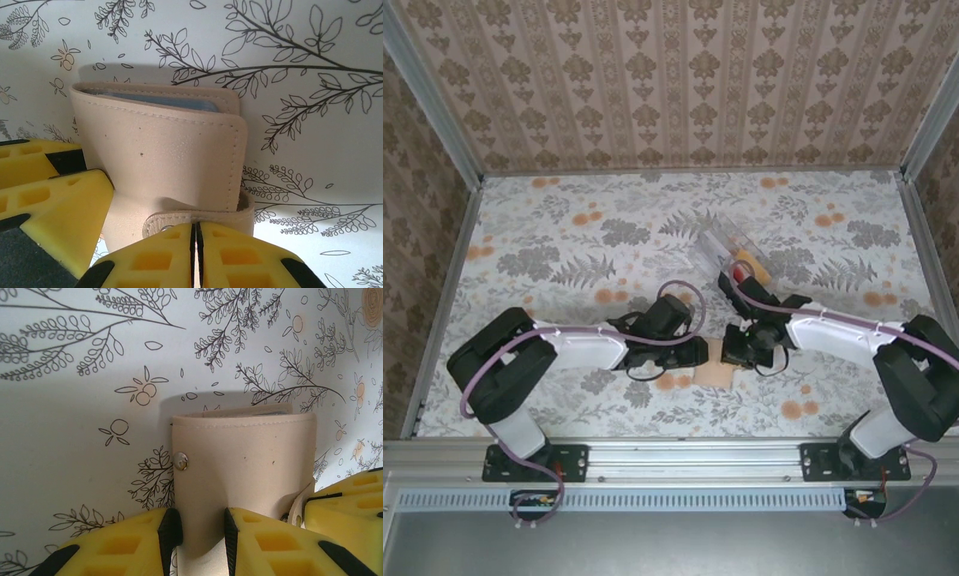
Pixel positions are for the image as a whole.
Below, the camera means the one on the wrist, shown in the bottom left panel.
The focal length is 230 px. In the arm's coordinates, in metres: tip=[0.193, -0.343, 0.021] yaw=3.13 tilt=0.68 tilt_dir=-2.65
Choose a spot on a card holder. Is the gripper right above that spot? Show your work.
Card holder: pixel (251, 462)
Going straight down, the gripper lands at: (197, 518)
Offset right in the image ~ 0.019 m
Offset up in the image ~ 0.021 m
Image right, in the arm's axes = (cos(yaw), sin(yaw)) = (cos(3.13), sin(3.13)) = (-1.000, 0.012)
Image up, in the arm's axes = (-sin(yaw), cos(yaw)) = (-0.012, -1.000)
Move = offset right * image right + offset up * image up = 0.019 * (-1.000, 0.012) + 0.021 * (-0.012, -1.000) = (-0.019, -0.021) m
New position = tip + move = (0.193, -0.343) + (-0.019, -0.021) = (0.174, -0.364) m
Distance to move = sqrt((-0.019)**2 + (-0.021)**2) = 0.028 m
Lined up (within 0.02 m)? 0.028 >= 0.02, so no
